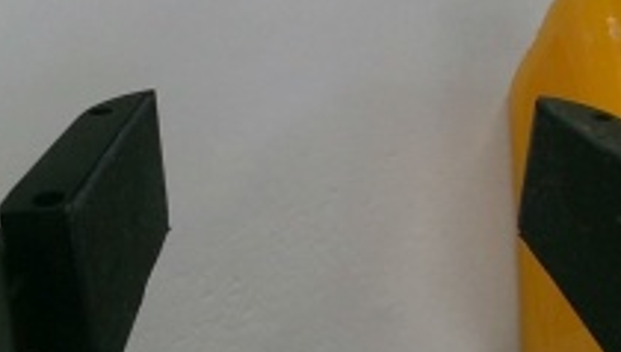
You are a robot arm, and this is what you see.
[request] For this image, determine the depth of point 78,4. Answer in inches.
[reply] about 9.0 in
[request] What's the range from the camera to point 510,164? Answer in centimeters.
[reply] about 21.2 cm
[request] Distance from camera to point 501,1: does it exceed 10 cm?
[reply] yep
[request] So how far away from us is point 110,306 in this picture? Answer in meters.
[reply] about 0.084 m
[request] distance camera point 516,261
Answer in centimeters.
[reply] about 19.7 cm
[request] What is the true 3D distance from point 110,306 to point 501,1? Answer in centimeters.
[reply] about 20.2 cm
